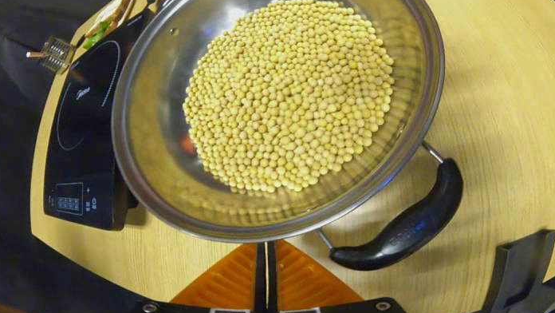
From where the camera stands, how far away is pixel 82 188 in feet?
0.733

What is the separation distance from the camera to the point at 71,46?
0.467 metres

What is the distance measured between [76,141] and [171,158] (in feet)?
0.587

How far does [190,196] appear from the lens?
168 mm

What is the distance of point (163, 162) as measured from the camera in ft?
0.621

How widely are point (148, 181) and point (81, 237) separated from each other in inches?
10.35

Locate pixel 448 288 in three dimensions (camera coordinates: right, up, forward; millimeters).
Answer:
(121, -110, 126)

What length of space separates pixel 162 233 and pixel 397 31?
283 mm

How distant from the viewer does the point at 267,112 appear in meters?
0.191

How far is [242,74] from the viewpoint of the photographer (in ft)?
0.684

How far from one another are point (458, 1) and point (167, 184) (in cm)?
33.6

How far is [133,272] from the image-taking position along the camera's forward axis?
228 millimetres

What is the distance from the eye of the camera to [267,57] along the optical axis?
20.1 centimetres

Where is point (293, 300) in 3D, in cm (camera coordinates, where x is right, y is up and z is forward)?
(0.7, -6.4, 8.4)

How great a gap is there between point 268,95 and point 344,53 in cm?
7.1

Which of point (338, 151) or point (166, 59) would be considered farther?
point (166, 59)

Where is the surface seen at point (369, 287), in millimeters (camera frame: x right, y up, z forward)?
(65, -106, 150)

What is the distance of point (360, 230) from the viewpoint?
165mm

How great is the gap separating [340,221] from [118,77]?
0.290 meters

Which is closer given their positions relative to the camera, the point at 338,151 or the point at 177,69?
the point at 338,151
